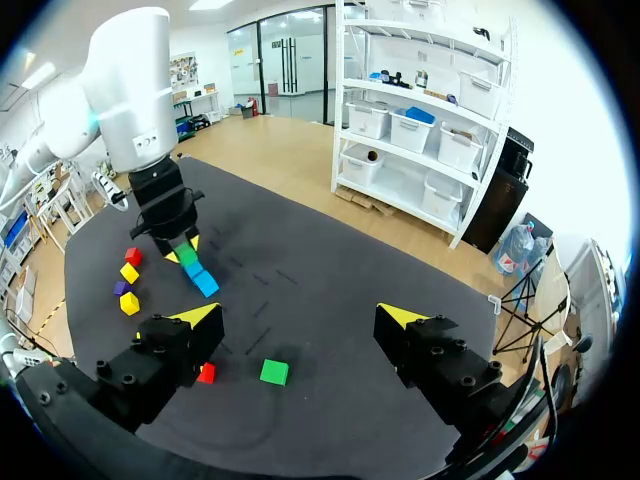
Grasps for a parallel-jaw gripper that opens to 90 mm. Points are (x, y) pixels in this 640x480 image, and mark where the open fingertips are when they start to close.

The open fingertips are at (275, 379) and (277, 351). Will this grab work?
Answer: No

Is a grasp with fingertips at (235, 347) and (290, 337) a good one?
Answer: No

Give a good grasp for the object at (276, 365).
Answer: [[258, 369], [295, 378]]

